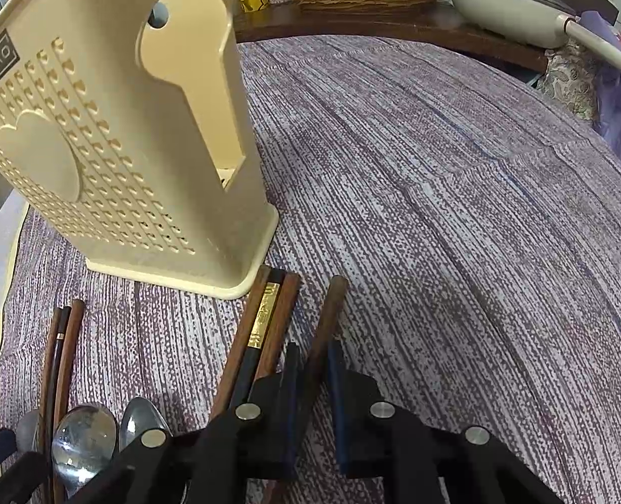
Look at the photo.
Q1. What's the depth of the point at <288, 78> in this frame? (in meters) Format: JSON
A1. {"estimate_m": 0.294}

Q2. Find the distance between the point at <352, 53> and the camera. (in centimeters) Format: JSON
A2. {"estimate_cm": 32.8}

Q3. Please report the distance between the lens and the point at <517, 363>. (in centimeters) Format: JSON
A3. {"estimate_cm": 10.9}

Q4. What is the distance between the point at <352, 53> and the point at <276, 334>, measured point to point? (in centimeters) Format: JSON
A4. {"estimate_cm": 35.5}

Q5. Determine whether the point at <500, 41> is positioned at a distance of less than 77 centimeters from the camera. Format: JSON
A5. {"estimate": true}

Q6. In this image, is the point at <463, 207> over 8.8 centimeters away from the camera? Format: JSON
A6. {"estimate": true}

